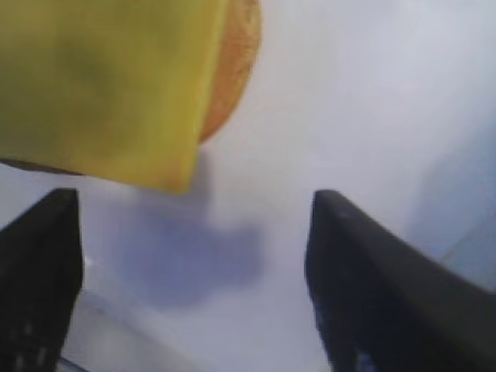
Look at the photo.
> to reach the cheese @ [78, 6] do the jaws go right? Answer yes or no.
No.
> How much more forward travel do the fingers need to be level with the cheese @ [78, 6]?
Roughly 58 mm.
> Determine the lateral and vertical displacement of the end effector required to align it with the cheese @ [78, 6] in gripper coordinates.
34 mm to the left, 41 mm up.
